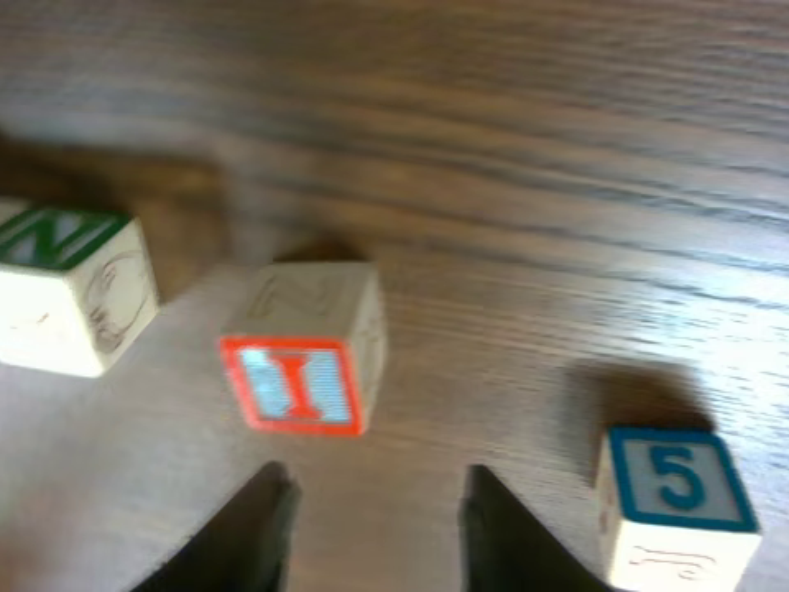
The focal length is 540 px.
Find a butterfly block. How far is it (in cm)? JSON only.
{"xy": [303, 336], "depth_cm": 11.3}
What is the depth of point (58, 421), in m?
0.20
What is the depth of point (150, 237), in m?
0.14
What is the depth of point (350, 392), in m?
0.12
